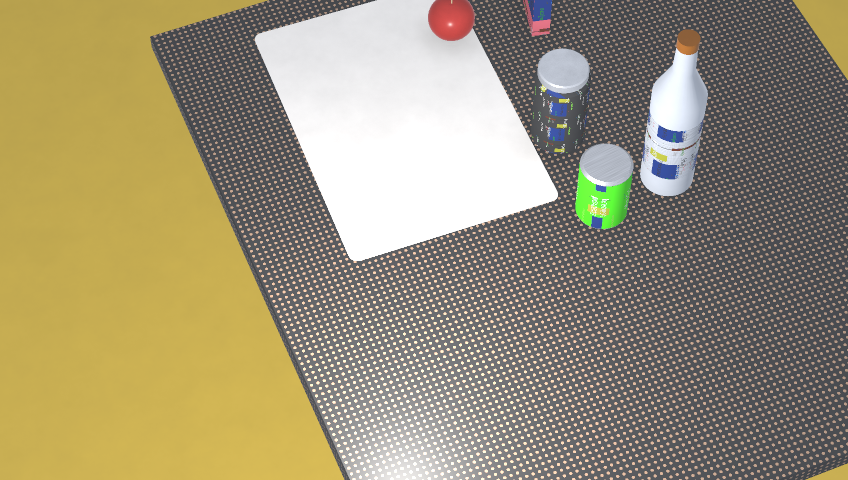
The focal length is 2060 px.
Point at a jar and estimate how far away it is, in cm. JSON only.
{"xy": [560, 101], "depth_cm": 287.5}
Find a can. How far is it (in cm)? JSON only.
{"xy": [604, 186], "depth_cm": 281.6}
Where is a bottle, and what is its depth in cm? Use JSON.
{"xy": [675, 122], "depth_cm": 279.9}
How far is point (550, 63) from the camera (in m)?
2.879
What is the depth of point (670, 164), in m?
2.876
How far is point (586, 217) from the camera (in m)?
2.889
